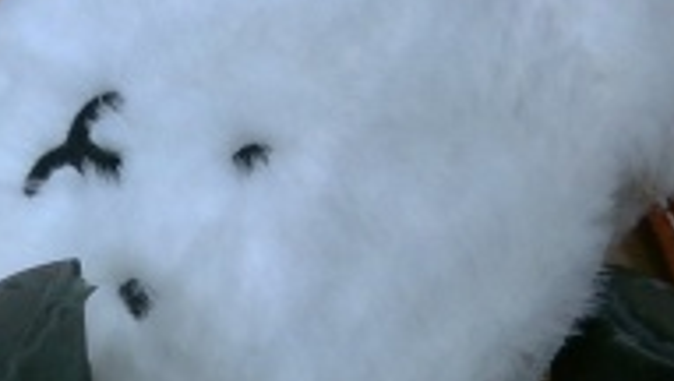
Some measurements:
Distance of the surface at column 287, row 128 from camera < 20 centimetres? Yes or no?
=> Yes
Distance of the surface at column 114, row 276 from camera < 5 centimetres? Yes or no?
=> No
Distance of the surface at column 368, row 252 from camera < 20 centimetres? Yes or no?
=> Yes
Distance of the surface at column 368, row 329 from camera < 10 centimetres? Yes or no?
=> Yes
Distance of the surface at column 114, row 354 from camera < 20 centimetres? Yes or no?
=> Yes
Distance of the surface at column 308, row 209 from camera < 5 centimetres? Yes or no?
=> No
